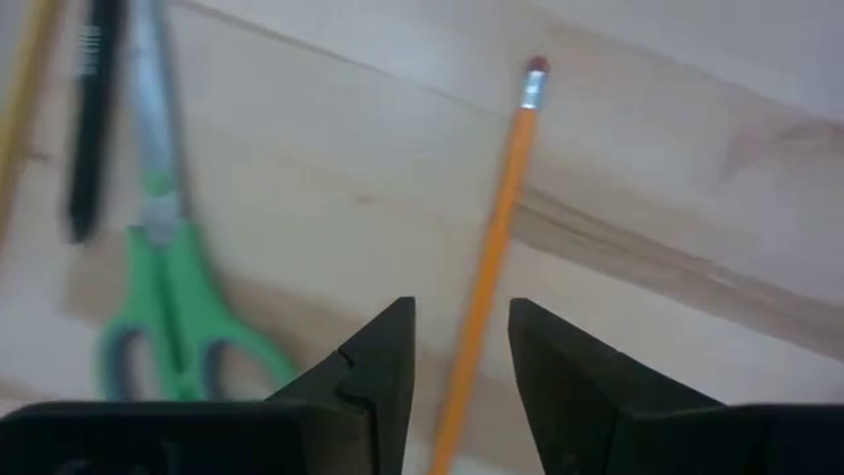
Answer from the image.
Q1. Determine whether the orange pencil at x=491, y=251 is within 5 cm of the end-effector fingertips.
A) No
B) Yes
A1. A

